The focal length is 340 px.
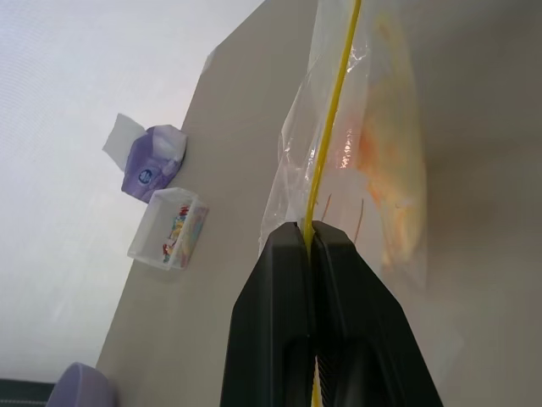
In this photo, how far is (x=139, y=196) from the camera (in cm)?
64.5

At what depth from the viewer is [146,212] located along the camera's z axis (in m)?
0.509

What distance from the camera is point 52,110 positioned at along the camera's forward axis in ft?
2.435

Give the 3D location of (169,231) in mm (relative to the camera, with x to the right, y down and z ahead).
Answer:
(-154, 38, 505)

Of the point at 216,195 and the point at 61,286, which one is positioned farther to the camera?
the point at 61,286

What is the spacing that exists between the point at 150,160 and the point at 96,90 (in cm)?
33.8

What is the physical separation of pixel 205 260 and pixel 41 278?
0.529 metres

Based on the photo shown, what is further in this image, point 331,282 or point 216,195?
point 216,195

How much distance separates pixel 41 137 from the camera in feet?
2.380

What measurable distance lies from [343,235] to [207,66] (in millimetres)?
774

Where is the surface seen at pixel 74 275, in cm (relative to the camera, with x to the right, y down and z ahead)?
(-44.5, 15.7, 75.0)

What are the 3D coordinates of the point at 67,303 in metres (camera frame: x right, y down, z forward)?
(-0.456, 0.218, 0.738)

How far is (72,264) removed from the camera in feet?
2.460

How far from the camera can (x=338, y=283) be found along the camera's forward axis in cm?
6.7

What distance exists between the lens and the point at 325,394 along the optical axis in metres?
0.070

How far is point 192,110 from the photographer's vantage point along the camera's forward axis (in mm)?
717

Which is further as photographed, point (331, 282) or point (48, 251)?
point (48, 251)

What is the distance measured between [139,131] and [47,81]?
1.057 ft

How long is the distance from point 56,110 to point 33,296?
411mm

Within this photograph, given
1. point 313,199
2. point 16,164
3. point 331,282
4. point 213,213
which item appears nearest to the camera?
point 331,282

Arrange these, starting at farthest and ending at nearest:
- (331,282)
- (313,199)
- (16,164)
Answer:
(16,164) > (313,199) > (331,282)

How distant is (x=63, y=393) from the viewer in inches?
17.88

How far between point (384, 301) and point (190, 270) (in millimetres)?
386
